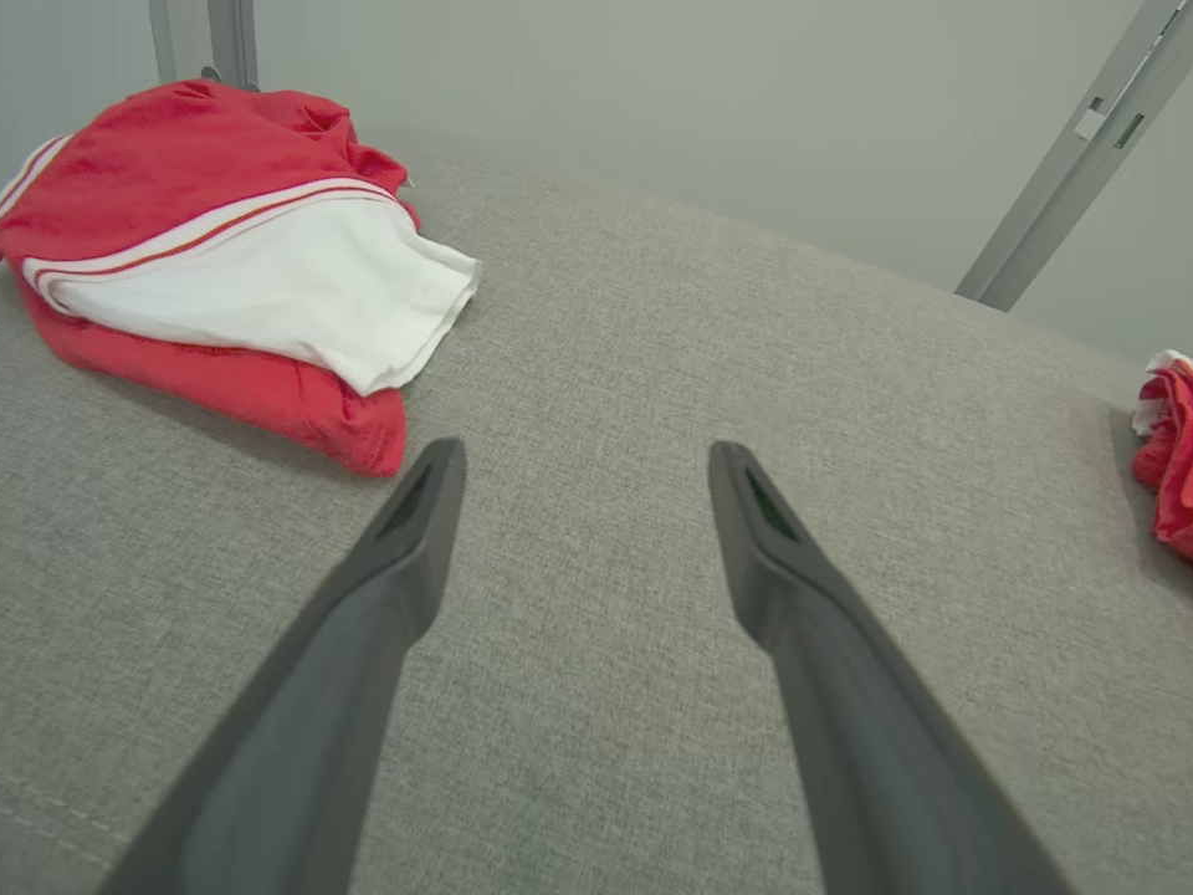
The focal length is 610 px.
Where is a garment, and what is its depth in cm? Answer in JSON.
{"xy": [236, 281], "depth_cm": 23.2}
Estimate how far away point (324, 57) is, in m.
0.79
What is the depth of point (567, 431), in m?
0.23
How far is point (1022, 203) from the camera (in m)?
0.65
